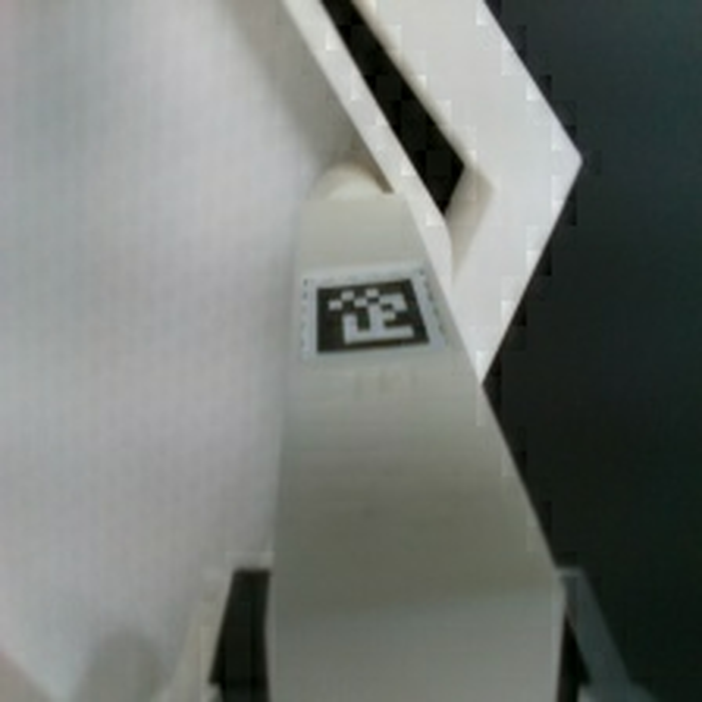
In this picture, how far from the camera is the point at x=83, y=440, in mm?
Depth: 178 millimetres.
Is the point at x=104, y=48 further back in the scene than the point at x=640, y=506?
no
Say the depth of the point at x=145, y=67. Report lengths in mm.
About 158 millimetres.
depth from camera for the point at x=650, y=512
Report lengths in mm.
About 212 millimetres.
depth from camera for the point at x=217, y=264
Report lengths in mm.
Looks like 172 millimetres.
